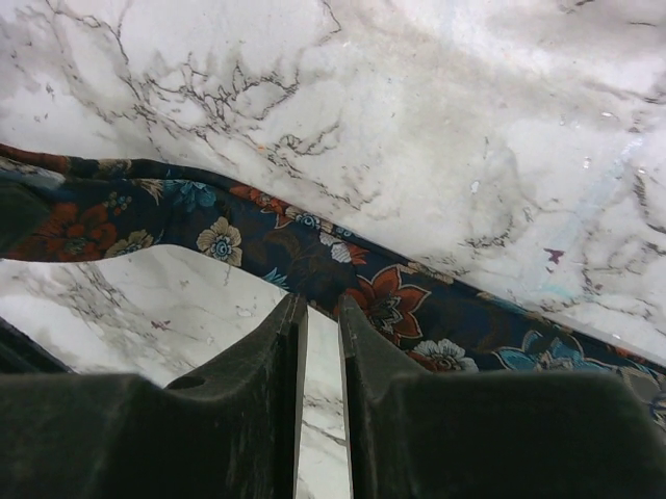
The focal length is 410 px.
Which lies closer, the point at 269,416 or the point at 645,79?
the point at 269,416

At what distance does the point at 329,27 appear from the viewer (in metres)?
0.156

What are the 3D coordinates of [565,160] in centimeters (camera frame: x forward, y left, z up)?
(14.0, -8.0, 3.2)

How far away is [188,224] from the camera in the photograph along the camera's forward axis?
186mm

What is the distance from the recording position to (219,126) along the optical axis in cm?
18.4

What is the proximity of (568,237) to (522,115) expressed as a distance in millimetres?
47

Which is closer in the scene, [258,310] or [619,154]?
[619,154]

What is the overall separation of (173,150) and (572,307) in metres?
0.186

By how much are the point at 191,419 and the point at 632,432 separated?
4.1 centimetres

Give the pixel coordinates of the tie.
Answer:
(385, 301)

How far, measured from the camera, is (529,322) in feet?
0.487

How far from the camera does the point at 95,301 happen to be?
24.4 centimetres

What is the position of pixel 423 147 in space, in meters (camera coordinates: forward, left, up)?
(0.156, -0.033, 0.040)

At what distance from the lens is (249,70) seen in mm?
172

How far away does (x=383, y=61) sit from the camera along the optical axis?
15.3 centimetres

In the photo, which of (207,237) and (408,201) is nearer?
(408,201)

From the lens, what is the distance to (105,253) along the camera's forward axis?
6.06 inches

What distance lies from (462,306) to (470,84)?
81 mm
